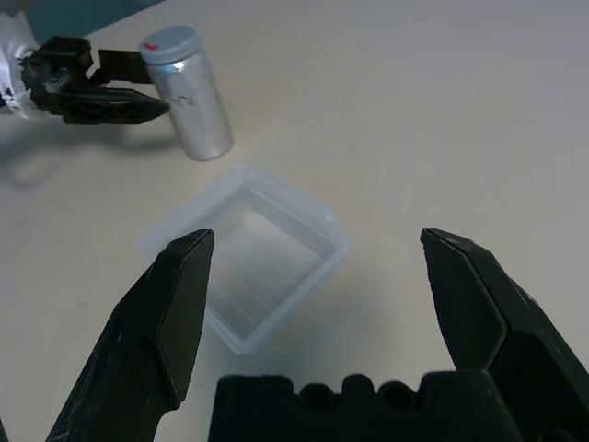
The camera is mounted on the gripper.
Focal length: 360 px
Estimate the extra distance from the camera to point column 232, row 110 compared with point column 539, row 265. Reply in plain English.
Around 0.192m, I think.
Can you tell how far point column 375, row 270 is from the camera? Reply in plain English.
Looks like 0.245m.
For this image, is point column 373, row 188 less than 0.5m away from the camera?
Yes
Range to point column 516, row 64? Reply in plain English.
The camera is 0.379m from point column 516, row 64.
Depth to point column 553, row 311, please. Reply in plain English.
The depth is 0.205m.
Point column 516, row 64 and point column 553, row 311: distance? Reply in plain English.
They're about 0.292m apart.
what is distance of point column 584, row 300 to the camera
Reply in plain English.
I'd say 0.205m.
